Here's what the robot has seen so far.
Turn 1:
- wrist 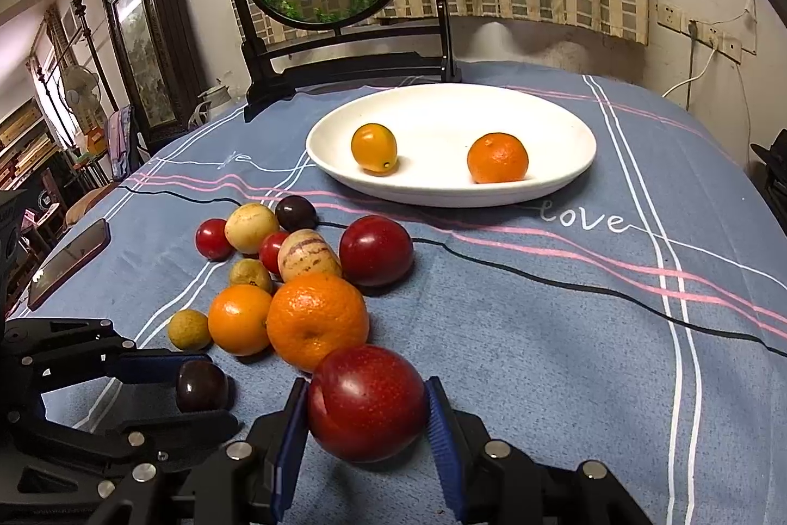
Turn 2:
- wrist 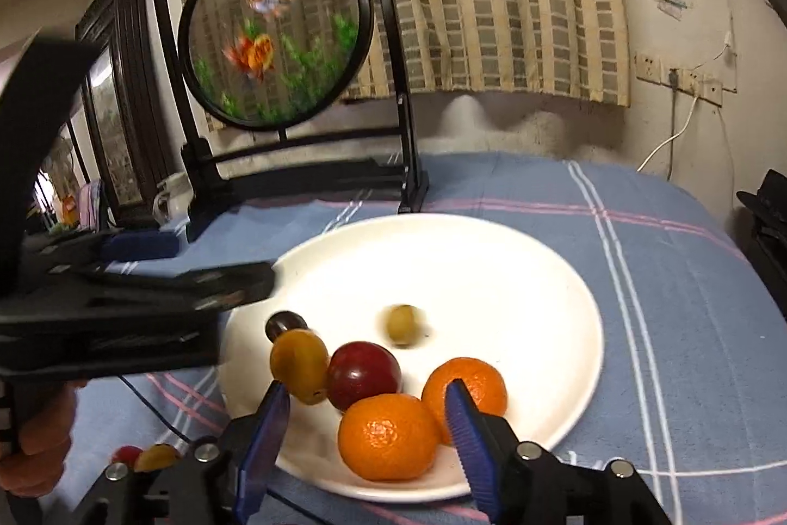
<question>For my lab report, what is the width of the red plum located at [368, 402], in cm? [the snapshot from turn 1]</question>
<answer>4.0 cm.</answer>
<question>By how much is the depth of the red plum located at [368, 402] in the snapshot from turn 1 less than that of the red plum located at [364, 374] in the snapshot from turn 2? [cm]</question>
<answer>6.7 cm.</answer>
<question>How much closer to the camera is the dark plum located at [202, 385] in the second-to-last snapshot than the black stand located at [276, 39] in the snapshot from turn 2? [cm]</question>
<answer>17.2 cm.</answer>
